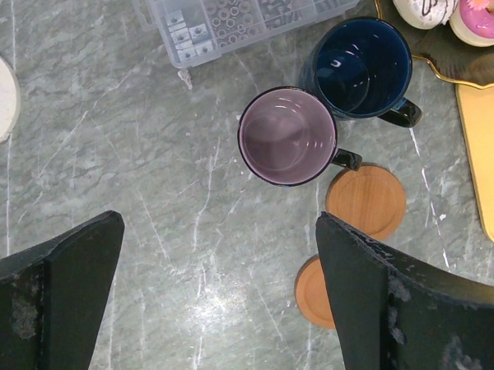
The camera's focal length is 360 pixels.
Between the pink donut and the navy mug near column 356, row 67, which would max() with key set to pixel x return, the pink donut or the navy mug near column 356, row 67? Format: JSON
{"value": "the pink donut"}
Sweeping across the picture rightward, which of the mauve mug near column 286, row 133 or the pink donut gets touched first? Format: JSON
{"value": "the mauve mug"}
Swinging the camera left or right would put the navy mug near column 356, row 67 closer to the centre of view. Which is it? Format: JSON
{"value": "right"}
